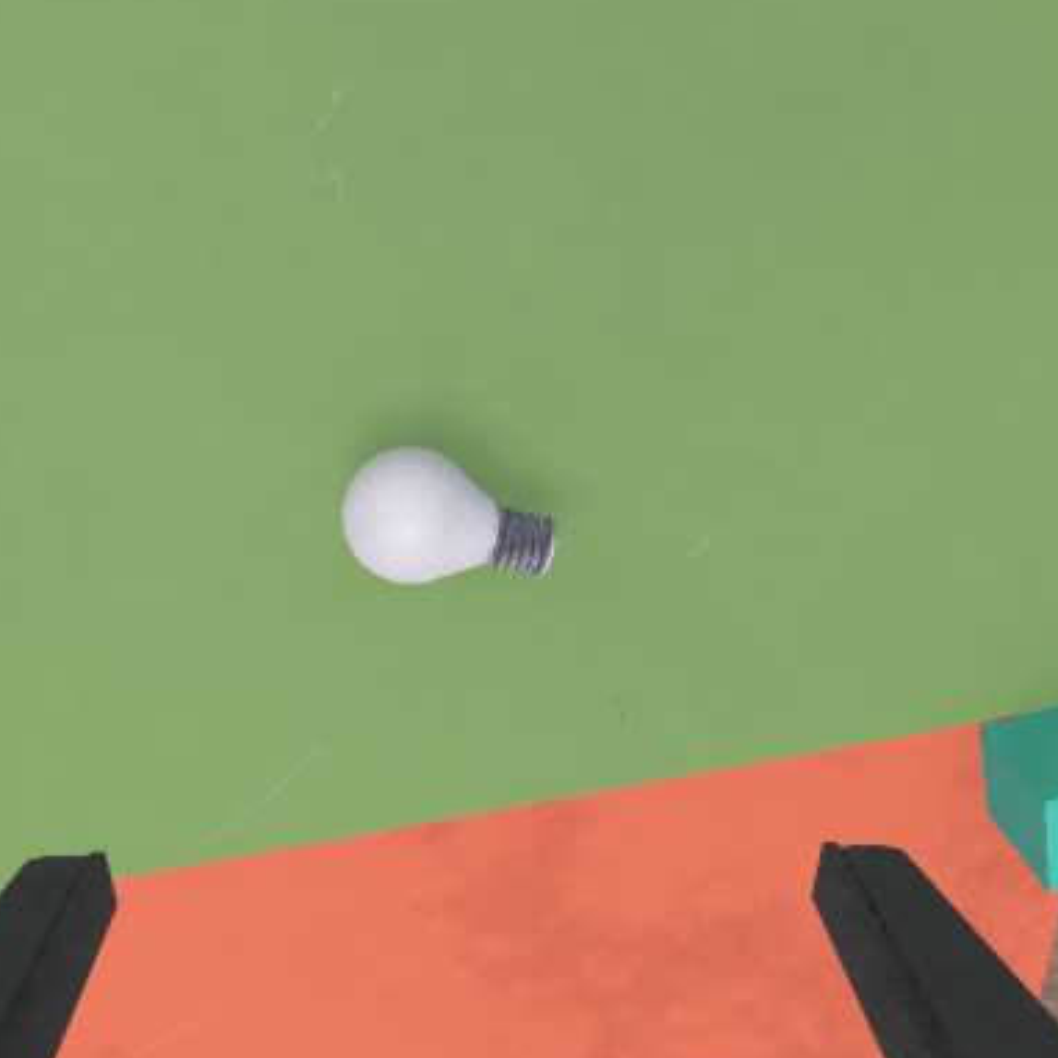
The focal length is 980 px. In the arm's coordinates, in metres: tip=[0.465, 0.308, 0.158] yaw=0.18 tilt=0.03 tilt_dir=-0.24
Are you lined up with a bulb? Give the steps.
Bulb: at (436, 522)
Spot straight below the gripper: (440, 488)
Gap right in the picture ≈ -0.001 m
Gap up in the picture ≈ -0.006 m
Picture right, in the arm's axes = (cos(yaw), sin(yaw)) = (cos(0.18), sin(0.18)) = (0.984, 0.179)
Picture up, in the arm's axes = (-sin(yaw), cos(yaw)) = (-0.179, 0.984)
Move = gap right × picture right + gap up × picture up = -0.001 × (0.984, 0.179) + (-0.006) × (-0.179, 0.984) = (0.000, -0.006) m
Goal = tip + move = (0.465, 0.308) + (0.000, -0.006) = (0.465, 0.302) m
Distance to move = √(0.000² + (-0.006)²) = 0.006 m
Lined up (within 0.02 m)? 0.006 < 0.02, so yes
